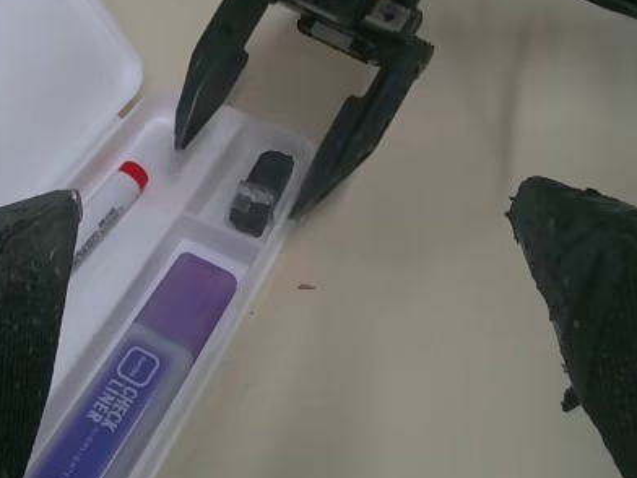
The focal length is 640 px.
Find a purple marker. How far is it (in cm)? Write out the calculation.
Location: (98, 443)
Endpoints: (89, 386), (154, 426)
Size in pixels = sqrt((154 - 89)^2 + (426 - 386)^2) = 76 px
Physical size ≈ 2.5 cm
Distance = focal length * physical size / size in pixels = 640 * 2.5 / 76 = 21.1 cm
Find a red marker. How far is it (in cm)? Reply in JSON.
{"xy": [124, 186], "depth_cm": 27.6}
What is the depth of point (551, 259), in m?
0.090
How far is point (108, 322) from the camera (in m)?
0.240
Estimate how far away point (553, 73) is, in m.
0.341
